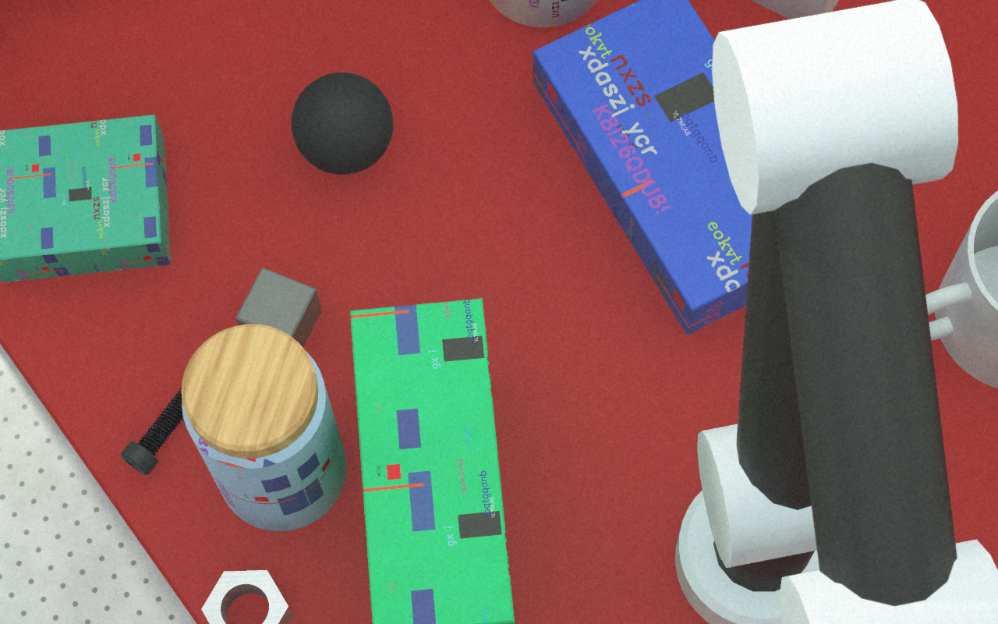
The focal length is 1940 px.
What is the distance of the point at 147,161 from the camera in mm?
1069

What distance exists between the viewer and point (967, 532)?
3.340ft

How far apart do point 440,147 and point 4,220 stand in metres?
0.245

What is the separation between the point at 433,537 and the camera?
91.2 cm

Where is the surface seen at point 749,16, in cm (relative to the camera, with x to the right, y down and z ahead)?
(14.6, -17.2, 113.3)

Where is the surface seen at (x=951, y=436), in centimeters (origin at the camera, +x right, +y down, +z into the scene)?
(24.2, 6.6, 103.7)

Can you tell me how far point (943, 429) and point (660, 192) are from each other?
0.648 ft

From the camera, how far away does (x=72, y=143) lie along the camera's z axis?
1074mm

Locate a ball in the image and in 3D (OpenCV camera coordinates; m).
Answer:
(342,123), at (-0.085, -0.102, 1.052)

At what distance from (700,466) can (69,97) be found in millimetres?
449

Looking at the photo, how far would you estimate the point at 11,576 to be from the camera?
185.0 cm

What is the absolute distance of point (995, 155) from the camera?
3.601 ft

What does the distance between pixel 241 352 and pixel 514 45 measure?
1.003ft

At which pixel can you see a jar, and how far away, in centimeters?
[264, 427], 89.9 centimeters

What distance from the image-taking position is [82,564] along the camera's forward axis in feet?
6.079

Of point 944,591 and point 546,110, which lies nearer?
point 944,591

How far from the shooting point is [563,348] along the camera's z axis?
105.9 cm

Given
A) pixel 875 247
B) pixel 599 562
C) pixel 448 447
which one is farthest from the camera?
pixel 599 562

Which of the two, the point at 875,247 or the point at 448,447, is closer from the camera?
the point at 875,247
